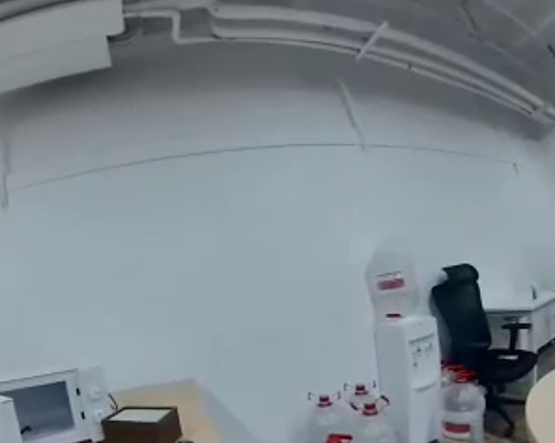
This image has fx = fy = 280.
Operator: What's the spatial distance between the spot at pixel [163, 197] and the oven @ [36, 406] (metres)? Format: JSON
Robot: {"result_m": 1.50}
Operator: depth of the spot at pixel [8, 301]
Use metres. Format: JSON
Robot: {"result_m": 1.23}
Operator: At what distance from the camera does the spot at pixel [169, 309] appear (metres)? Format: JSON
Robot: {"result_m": 1.60}
